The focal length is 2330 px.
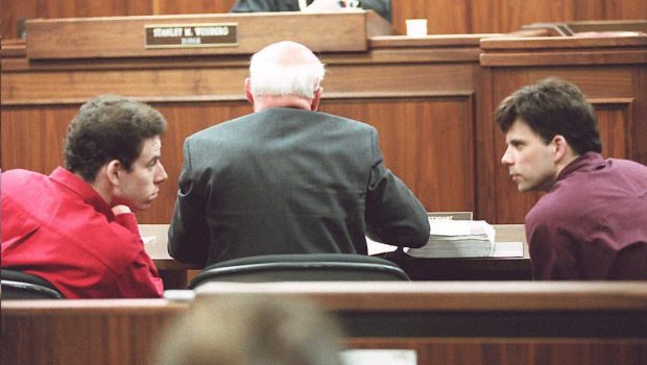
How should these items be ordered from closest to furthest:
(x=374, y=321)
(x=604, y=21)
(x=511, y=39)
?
(x=374, y=321), (x=511, y=39), (x=604, y=21)

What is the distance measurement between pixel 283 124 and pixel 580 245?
36.5 inches

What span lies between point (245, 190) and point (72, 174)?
1.48 feet

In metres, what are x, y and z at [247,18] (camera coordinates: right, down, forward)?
(-0.33, -0.71, 10.02)

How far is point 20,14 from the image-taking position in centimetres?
1535

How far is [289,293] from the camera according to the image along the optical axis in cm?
340

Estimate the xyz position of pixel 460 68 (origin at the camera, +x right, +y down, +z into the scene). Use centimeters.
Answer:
(59, -49, 1005)

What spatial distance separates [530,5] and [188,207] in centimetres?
824

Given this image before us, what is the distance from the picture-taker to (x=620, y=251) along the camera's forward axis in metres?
5.71

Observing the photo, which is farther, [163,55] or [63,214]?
[163,55]

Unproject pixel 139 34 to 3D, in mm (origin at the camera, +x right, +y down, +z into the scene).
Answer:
(-805, -646, 10172)

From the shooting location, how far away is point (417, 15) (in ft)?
47.4

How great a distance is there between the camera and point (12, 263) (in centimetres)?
539

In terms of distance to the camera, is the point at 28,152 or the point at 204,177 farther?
the point at 28,152

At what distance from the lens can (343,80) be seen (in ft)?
33.2

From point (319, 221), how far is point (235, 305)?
12.8ft

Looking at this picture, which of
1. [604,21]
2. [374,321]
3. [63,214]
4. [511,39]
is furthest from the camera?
[604,21]

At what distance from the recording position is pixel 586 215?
5.80 m

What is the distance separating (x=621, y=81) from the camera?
967cm

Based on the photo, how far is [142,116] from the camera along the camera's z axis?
20.5 feet

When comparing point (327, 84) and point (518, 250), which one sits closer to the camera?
point (518, 250)

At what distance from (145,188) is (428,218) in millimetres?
996

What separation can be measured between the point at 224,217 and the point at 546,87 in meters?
1.09
